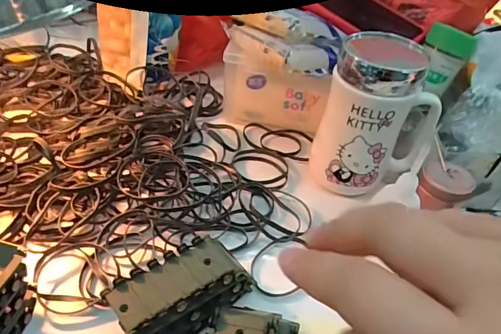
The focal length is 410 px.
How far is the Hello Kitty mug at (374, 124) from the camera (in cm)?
38.9
